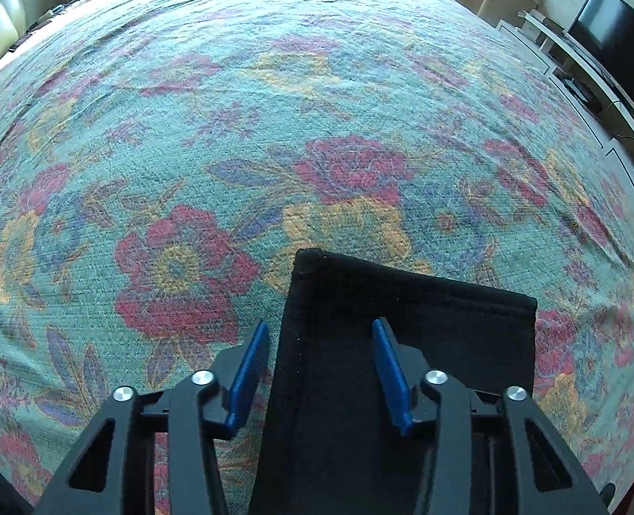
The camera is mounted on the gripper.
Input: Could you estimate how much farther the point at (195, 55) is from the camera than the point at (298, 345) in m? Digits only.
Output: 0.079
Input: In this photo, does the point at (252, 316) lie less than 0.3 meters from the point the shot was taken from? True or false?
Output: True.
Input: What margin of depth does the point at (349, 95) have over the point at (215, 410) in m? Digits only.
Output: 0.108
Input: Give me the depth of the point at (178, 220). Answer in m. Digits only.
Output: 0.124
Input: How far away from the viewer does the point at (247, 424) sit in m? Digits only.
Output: 0.097
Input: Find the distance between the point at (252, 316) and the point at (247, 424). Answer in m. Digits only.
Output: 0.048
